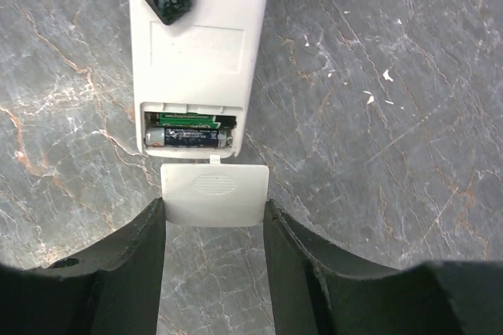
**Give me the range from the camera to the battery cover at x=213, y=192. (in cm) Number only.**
14.3

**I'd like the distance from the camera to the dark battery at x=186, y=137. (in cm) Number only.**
15.4

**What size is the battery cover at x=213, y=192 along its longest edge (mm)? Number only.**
49

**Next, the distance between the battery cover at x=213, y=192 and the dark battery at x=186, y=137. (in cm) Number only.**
3.2

